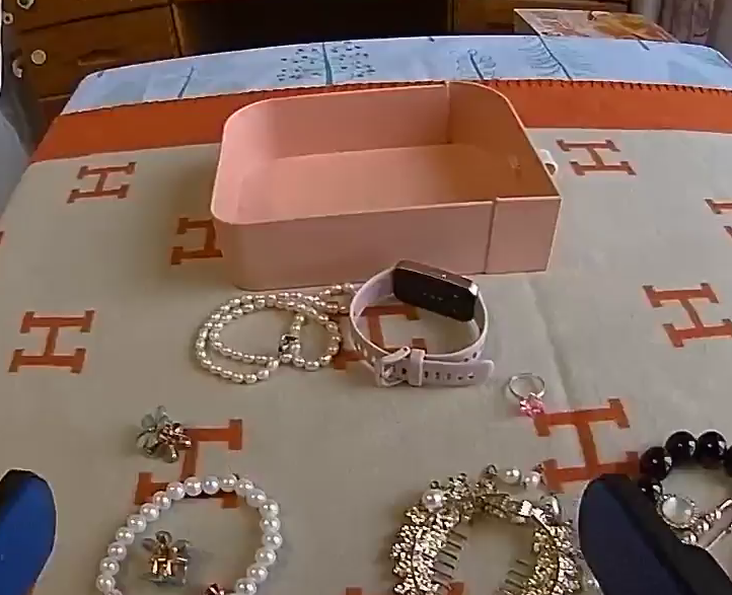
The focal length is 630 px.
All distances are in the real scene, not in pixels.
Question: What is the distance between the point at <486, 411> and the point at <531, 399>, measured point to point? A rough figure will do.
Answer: 0.02 m

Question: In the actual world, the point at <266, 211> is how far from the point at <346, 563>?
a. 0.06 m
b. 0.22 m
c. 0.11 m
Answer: b

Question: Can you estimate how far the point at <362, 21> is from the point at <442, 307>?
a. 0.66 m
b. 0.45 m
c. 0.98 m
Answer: c

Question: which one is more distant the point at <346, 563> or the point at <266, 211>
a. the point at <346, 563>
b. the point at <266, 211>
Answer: b

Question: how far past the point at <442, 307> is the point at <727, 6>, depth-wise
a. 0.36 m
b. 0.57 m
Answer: b

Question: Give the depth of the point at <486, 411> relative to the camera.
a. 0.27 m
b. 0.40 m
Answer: a

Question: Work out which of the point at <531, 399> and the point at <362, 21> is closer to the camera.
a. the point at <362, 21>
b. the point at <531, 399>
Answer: b

